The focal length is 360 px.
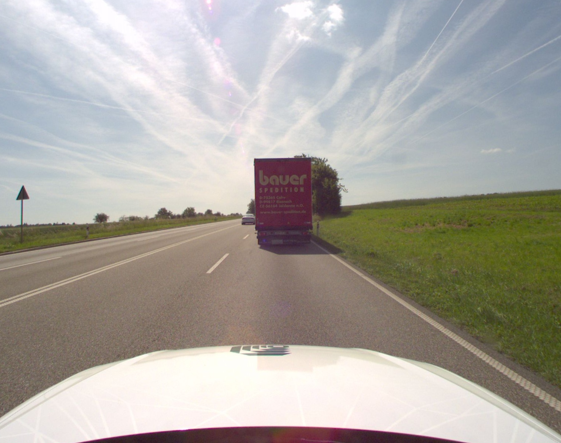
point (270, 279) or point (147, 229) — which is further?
point (147, 229)

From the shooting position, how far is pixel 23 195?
1748 cm

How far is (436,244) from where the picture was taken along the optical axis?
49.8 ft

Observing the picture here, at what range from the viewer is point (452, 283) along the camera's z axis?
24.9ft

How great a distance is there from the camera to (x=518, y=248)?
1318 cm

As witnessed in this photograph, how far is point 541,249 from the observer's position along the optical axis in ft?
41.9

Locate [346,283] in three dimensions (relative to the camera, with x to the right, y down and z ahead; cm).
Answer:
(138, 129, 780)

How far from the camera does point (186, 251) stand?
14.3m

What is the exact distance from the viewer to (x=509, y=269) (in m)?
9.36

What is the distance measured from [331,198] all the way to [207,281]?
37.1 m

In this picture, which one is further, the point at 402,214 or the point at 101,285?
the point at 402,214

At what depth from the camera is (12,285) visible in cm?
788

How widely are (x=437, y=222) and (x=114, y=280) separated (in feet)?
86.0

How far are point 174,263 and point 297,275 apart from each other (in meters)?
4.40

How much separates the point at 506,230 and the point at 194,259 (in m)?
19.5

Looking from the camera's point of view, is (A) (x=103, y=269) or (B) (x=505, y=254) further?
(B) (x=505, y=254)

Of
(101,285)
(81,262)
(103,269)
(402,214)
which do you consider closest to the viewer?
(101,285)

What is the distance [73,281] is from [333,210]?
3853 cm

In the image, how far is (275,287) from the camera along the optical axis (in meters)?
7.42

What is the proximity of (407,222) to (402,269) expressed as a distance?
22.0 metres

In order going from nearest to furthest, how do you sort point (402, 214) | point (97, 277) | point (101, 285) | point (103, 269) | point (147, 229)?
point (101, 285), point (97, 277), point (103, 269), point (147, 229), point (402, 214)

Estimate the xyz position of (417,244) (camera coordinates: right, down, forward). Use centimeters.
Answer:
(592, 96, 1609)

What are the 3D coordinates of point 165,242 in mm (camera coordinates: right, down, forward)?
(-6355, 1138, 19427)
